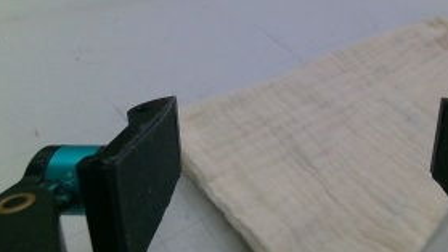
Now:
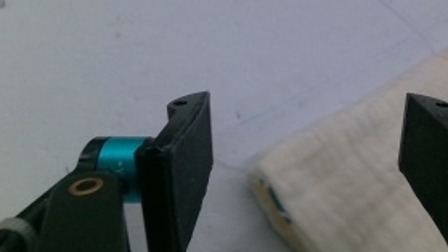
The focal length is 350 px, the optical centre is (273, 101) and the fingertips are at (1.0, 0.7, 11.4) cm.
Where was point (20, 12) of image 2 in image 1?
[8, 46]
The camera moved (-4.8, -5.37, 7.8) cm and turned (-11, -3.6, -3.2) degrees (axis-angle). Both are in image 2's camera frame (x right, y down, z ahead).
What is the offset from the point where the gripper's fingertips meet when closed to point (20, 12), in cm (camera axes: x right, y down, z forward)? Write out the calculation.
In image 1: (8, 46)
Lens distortion: small
Corrected for the turn = (8, 46) rotated by (11, 3.6, 3.2) degrees = (34, -36)
Disparity in y = -36 − 12 = -48 px
Pixels from centre = -36 − 101 = -137 px
Depth = (focal length × move down − pixels from centre × move ahead) ÷ disparity = (350 × (-5.37) − (-137) × 7.8) ÷ (-48) = (-1879.5 − (-1068.6)) ÷ (-48) = -810.9 ÷ (-48) = 16.9 cm
Right of the camera ≈ -12.4 cm
Down from the camera ≈ -4.4 cm
From the fingertips = (right, down, depth) − fingertips = (-12.4, -4.4, 16.9) − (1.0, 0.7, 11.4) = (-13.4, -5.1, 5.5) cm
Would closing now pinch that exact spot? no
